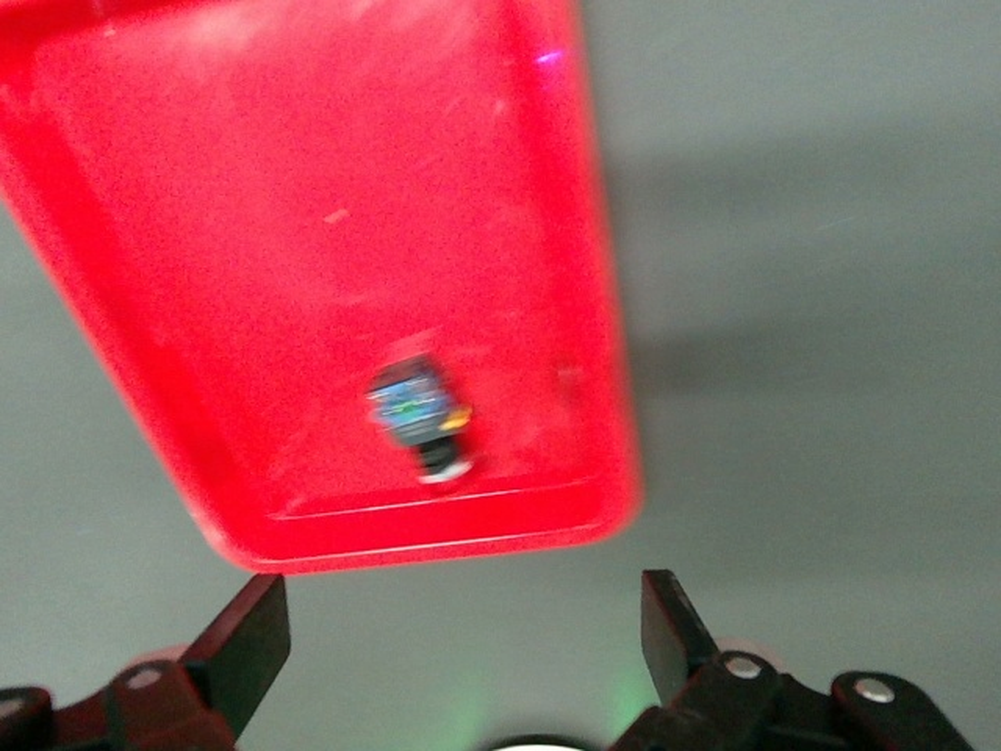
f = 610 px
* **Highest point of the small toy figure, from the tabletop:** 26 millimeters
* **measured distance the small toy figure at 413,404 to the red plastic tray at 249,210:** 129 millimeters
